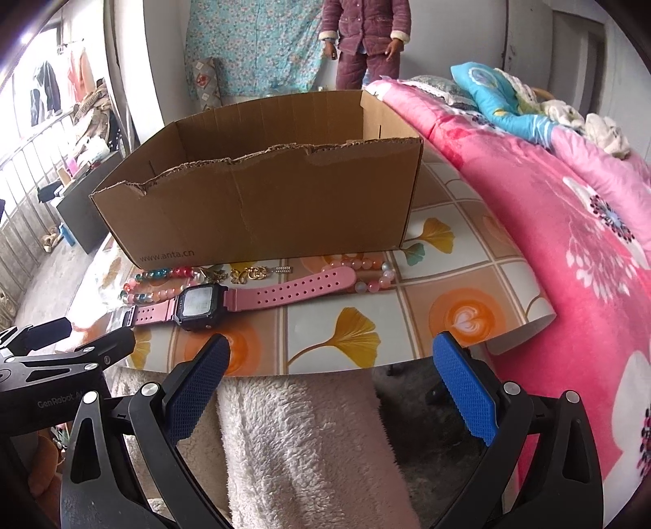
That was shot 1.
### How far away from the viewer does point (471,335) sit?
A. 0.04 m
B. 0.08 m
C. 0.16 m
C. 0.16 m

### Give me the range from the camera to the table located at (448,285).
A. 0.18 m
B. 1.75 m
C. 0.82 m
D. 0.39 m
A. 0.18 m

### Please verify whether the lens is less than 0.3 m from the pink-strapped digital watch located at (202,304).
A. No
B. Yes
B. Yes

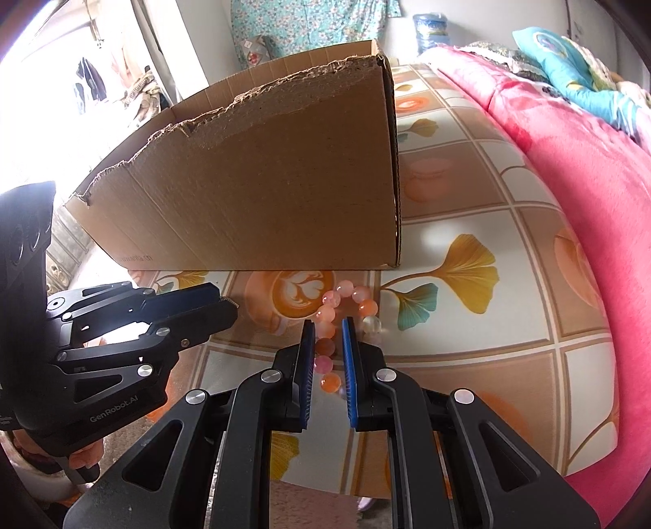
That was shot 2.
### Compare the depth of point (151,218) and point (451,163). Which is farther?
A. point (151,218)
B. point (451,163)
B. point (451,163)

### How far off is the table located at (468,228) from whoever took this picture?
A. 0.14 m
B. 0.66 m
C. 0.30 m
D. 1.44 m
A. 0.14 m

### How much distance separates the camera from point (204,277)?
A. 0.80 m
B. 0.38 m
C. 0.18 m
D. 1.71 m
C. 0.18 m

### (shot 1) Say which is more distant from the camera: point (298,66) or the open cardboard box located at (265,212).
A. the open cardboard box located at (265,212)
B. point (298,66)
B. point (298,66)

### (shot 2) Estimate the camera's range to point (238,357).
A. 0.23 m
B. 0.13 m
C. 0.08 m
B. 0.13 m

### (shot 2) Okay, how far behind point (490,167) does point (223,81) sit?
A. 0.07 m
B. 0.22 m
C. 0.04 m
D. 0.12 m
A. 0.07 m

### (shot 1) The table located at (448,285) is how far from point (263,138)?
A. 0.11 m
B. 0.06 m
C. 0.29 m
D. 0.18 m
C. 0.29 m

